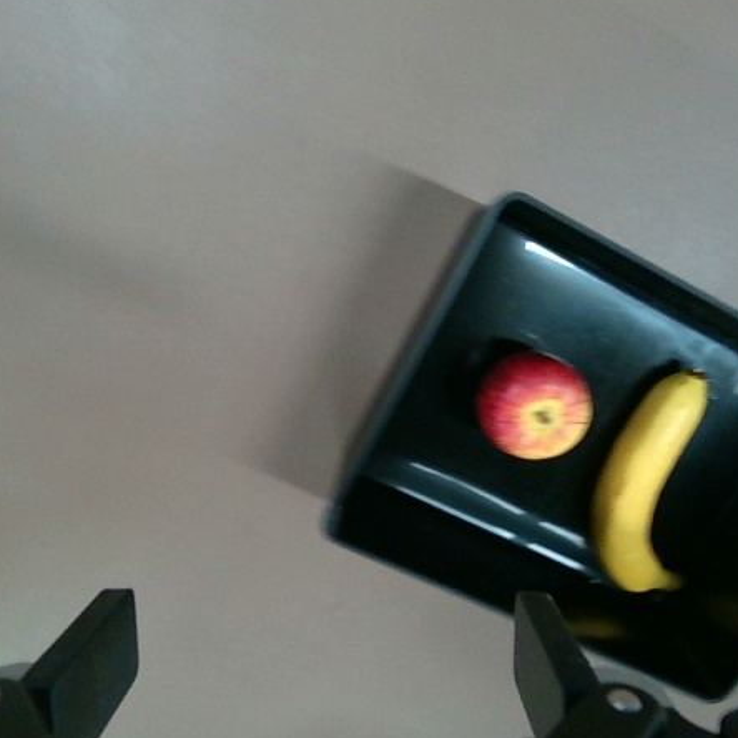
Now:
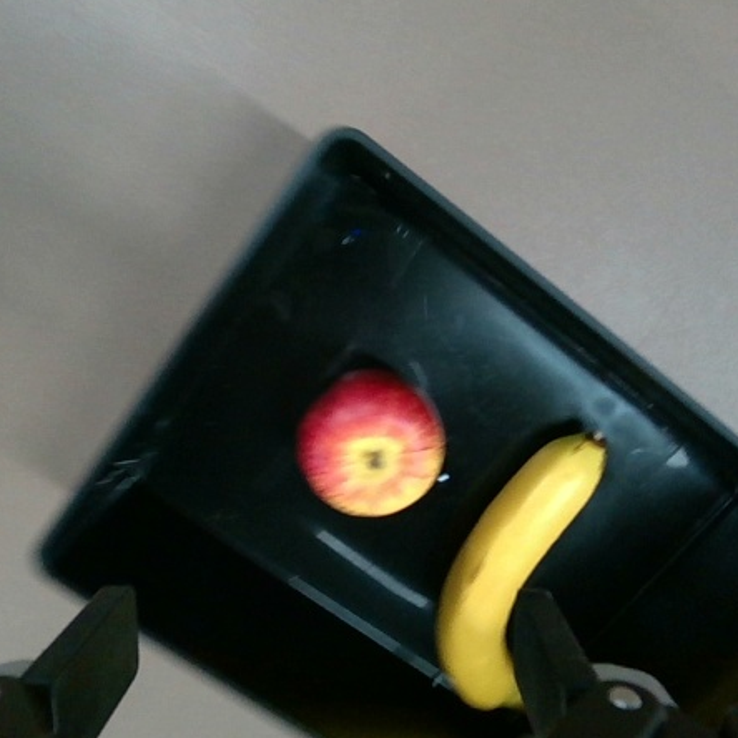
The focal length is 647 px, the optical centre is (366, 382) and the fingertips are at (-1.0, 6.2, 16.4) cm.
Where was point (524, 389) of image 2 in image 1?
[632, 344]
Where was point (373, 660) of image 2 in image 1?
[548, 568]
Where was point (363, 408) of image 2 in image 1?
[531, 381]
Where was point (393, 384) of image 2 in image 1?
[546, 360]
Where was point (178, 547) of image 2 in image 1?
[397, 510]
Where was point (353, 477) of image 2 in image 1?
[531, 432]
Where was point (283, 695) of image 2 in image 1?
[503, 597]
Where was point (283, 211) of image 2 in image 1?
[473, 257]
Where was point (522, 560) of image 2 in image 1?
[655, 474]
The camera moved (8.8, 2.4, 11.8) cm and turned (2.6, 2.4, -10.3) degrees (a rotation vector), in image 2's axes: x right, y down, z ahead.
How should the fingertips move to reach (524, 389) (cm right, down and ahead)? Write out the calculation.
In image 1: (632, 344)
Lens distortion: small
Corrected for the turn = (632, 344) rotated by (-2.6, -2.4, 10.3) degrees = (601, 419)
Disparity in x = 601 − 524 = 77 px
Pixels from centre = 601 − 366 = 235 px
Depth = (focal length × move right − pixels from centre × move ahead) ÷ disparity = (647 × 8.8 − 235 × 11.8) ÷ 77 = (5693.6 − 2773) ÷ 77 = 2920.6 ÷ 77 = 37.9 cm
Right of the camera = (x − centre x) × depth ÷ focal length = (524 − 366) × 37.9 ÷ 647 = 9.3 cm
Down from the camera = (y − centre y) × depth ÷ focal length = (389 − 382) × 37.9 ÷ 647 = 0.4 cm
Offset = (right, down, depth) − fingertips = (9.3, 0.4, 37.9) − (-1.0, 6.2, 16.4) = (10.3, -5.8, 21.5) cm
Between the fingers? no
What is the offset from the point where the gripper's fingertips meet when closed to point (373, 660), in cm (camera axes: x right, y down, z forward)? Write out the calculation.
In image 1: (548, 568)
Lens distortion: small
Corrected for the turn = (548, 568) rotated by (-2.6, -2.4, 10.3) degrees = (483, 626)
Disparity in x = 483 − 373 = 110 px
Pixels from centre = 483 − 366 = 117 px
Depth = (focal length × move right − pixels from centre × move ahead) ÷ disparity = (647 × 8.8 − 117 × 11.8) ÷ 110 = (5693.6 − 1380.6) ÷ 110 = 4313 ÷ 110 = 39.2 cm
Right of the camera ≈ 0.4 cm
Down from the camera ≈ 17.0 cm
Offset = (right, down, depth) − fingertips = (0.4, 17.0, 39.2) − (-1.0, 6.2, 16.4) = (1.4, 10.8, 22.8) cm
Between the fingers? no
